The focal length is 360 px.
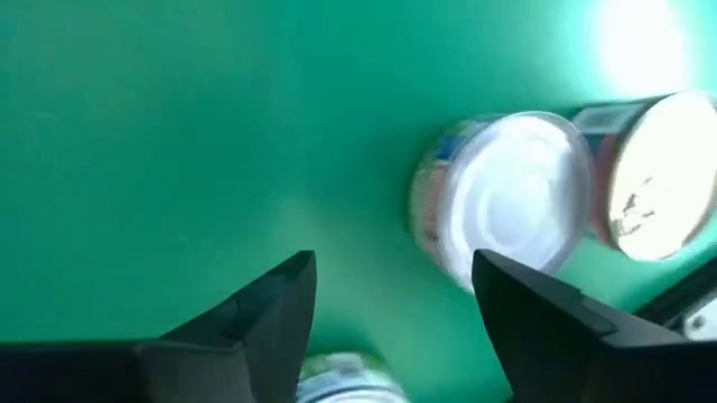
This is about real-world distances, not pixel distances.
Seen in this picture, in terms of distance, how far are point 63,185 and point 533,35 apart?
21.6cm

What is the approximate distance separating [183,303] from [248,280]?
28 mm

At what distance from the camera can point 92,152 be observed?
0.130 m

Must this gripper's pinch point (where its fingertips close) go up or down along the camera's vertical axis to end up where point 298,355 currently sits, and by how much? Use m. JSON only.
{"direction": "down", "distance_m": 0.019}

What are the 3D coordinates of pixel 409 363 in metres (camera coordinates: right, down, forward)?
(0.025, 0.089, 0.200)

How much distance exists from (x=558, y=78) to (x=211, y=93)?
17.4cm

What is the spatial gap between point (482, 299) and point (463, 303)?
11.2cm

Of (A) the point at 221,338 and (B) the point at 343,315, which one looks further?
(B) the point at 343,315

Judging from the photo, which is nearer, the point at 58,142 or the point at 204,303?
the point at 58,142

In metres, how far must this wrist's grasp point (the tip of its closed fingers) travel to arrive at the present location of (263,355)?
0.053

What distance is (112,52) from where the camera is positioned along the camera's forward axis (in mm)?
126

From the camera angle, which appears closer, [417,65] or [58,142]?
[58,142]

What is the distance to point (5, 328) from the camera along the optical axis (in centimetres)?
13.3

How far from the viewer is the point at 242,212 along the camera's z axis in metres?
0.153

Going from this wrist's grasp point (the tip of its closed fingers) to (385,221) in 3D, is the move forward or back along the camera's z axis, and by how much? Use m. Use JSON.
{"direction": "forward", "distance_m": 0.067}

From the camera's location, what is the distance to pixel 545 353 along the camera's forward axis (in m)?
0.071

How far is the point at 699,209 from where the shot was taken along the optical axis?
19.4 cm

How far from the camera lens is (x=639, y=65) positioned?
0.695 feet

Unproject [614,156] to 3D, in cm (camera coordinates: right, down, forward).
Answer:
(11.6, -2.1, 16.8)

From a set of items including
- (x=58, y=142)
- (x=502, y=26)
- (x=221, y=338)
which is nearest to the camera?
(x=221, y=338)

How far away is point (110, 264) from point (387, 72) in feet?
0.452

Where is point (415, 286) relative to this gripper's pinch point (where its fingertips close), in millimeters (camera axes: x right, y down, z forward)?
(16, 25, 81)

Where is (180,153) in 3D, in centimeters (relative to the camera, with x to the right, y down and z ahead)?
(-7.1, -1.9, 14.0)

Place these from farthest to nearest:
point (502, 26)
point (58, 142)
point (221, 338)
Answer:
point (502, 26) > point (58, 142) > point (221, 338)

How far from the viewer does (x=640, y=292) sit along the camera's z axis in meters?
0.257

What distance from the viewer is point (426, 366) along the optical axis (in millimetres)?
205

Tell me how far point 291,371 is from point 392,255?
0.343 ft
